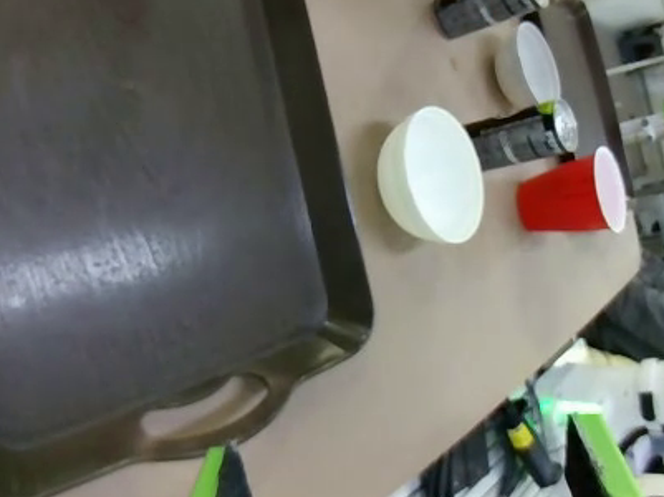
### closer one? point (x=381, y=489) / point (x=628, y=408)
point (x=381, y=489)

### Distance between point (x=164, y=128) and point (x=312, y=168) please
about 115mm

### Give the depth of point (x=312, y=168) relative to the camera.
about 425mm

